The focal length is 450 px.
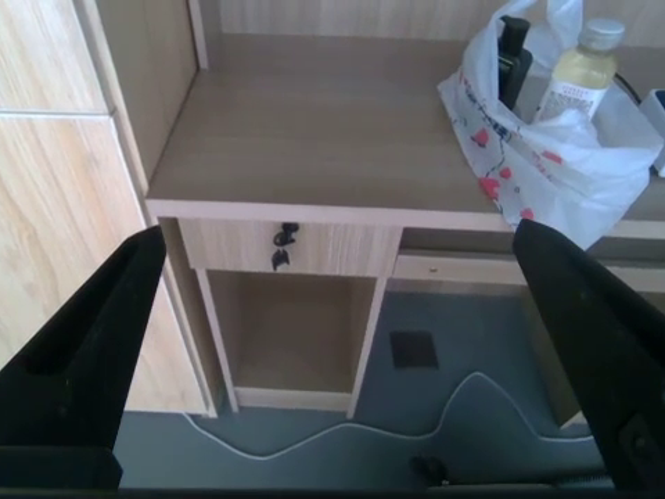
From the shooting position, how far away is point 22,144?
1.454 feet

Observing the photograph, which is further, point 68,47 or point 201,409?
point 201,409

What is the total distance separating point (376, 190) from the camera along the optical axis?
54.9cm

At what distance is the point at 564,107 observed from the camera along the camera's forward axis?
20.89 inches

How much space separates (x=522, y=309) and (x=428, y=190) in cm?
80.8

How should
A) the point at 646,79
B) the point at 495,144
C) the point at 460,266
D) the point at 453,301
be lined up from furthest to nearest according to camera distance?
the point at 453,301 → the point at 646,79 → the point at 460,266 → the point at 495,144

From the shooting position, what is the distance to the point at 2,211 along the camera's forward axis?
0.505m

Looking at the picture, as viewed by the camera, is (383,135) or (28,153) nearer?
(28,153)

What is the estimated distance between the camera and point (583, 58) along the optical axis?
0.509 meters

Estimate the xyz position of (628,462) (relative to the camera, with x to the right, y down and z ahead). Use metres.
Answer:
(0.055, 0.040, 0.090)

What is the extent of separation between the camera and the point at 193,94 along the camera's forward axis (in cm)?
65.0

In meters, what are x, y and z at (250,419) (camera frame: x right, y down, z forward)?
(-0.183, 0.372, 0.978)

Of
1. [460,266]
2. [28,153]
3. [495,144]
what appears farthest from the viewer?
[460,266]

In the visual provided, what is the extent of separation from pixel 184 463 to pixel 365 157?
0.730 meters

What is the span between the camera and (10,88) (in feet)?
1.316

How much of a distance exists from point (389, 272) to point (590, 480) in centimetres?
75.7

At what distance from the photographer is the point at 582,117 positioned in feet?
1.533

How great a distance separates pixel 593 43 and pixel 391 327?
30.90 inches

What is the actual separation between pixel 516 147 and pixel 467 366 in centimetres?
72.5

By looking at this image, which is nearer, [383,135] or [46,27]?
[46,27]

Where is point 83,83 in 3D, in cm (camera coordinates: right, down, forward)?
(-23.0, -15.3, 40.3)

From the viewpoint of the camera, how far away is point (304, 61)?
730 millimetres

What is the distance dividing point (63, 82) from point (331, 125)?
1.098 ft
